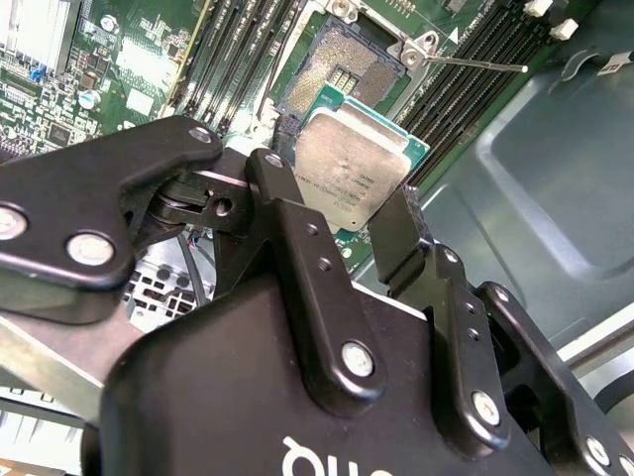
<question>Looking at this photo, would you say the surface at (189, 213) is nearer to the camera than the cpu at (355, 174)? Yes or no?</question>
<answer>Yes.</answer>
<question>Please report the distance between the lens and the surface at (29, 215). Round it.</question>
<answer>About 6 cm.</answer>
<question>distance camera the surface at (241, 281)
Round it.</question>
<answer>About 10 cm.</answer>
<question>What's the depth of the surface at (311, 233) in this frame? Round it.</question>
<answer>About 9 cm.</answer>
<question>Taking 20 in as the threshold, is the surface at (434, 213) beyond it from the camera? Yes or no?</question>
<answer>No.</answer>
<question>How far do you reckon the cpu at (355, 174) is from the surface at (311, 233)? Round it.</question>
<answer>About 7 cm.</answer>
